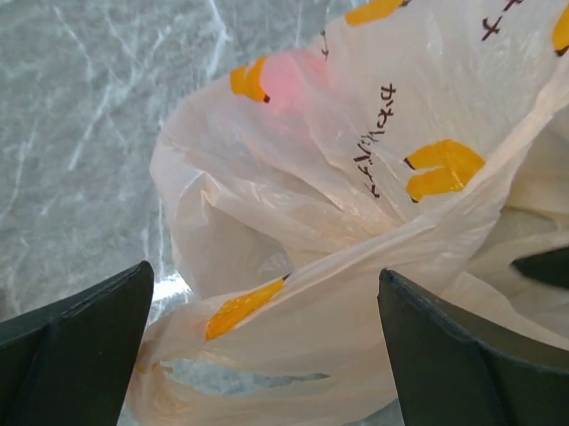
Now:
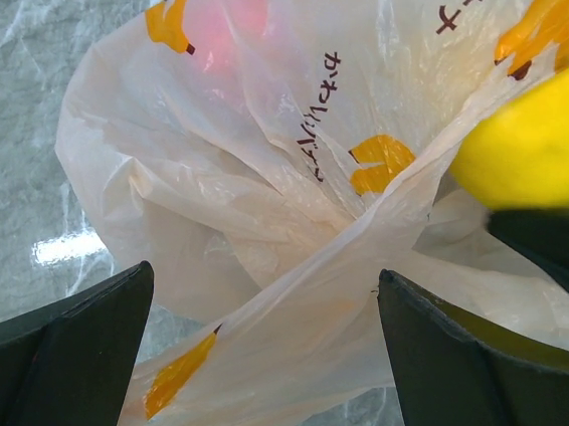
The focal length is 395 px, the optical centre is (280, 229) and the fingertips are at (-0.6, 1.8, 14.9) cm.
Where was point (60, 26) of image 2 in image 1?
[137, 101]
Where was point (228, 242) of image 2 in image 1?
[286, 258]
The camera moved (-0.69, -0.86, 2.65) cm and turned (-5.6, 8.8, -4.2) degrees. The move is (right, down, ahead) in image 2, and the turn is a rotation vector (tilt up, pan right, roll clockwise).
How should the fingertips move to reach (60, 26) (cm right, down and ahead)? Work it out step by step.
Match in image 1: (137, 101)
Lens distortion: small
Corrected for the turn = (137, 101) rotated by (5.6, -8.8, 4.2) degrees = (69, 32)
Disparity in x = 69 − 60 = 9 px, too small to triangulate
Depth ≈ 27.5 cm
Right of the camera ≈ -15.5 cm
Down from the camera ≈ -14.4 cm
From the fingertips = (right, down, depth) − fingertips = (-15.5, -14.4, 27.5) − (-0.6, 1.8, 14.9) = (-14.9, -16.2, 12.6) cm
If I closed now, would that point be between the fingertips? no
